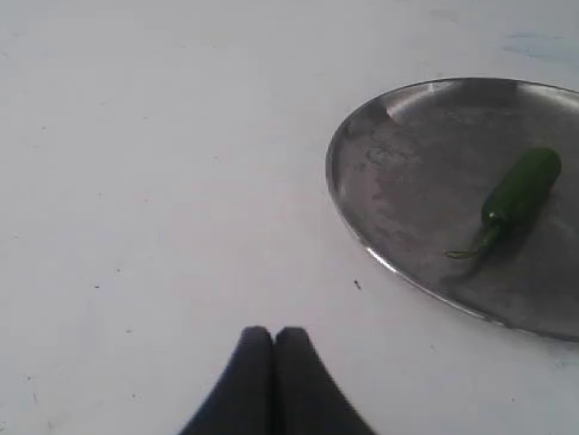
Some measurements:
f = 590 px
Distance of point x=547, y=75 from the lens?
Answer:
43.2 cm
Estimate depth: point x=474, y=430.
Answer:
20.4 cm
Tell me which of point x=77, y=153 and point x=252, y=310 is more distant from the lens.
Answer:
point x=77, y=153
